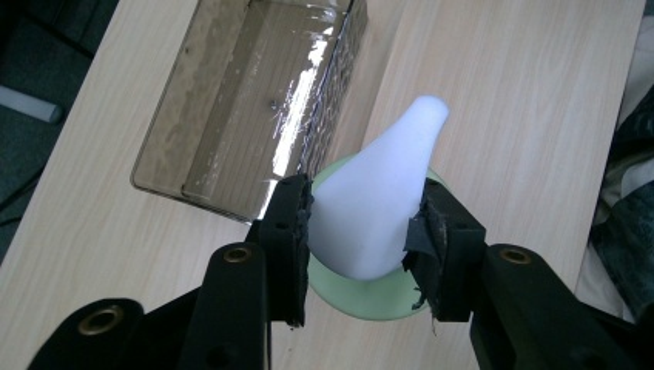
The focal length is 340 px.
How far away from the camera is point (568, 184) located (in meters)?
0.308

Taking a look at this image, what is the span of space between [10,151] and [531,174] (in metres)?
1.678

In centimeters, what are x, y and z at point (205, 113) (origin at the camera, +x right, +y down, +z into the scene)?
(-14.0, -8.3, 38.5)

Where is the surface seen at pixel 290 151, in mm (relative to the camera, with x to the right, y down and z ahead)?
(-39, -36, 364)

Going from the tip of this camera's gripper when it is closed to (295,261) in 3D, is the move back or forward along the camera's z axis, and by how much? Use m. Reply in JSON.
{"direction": "back", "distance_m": 0.037}

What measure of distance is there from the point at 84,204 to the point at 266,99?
25.8 centimetres

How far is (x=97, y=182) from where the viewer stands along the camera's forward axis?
40.6 cm

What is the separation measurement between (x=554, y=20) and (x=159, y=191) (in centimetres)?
43.2

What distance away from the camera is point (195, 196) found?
1.238ft

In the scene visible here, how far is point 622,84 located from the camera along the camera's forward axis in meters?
0.315

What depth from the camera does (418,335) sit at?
0.310 meters

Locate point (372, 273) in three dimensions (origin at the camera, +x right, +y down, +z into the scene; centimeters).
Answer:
(1.3, 2.6, 9.9)

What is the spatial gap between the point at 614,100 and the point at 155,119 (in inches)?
17.08

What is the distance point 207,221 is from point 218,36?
0.206 m

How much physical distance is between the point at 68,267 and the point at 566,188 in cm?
54.4

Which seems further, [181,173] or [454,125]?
[181,173]

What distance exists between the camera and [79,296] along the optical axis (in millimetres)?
383

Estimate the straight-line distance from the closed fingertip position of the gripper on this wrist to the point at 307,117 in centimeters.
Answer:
26.8

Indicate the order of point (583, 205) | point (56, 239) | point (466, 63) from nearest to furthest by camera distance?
point (583, 205) → point (466, 63) → point (56, 239)

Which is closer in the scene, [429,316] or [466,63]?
[429,316]

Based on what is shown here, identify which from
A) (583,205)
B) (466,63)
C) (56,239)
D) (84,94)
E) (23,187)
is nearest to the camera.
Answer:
(583,205)

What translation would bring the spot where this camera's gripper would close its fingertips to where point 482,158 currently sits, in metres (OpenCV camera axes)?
(0.142, -0.034, 0.213)

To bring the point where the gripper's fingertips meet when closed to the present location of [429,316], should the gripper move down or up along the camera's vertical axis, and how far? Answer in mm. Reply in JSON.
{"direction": "down", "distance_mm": 115}

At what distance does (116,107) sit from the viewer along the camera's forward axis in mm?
421

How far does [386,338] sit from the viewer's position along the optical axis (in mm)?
315

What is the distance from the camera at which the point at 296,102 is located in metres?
0.372
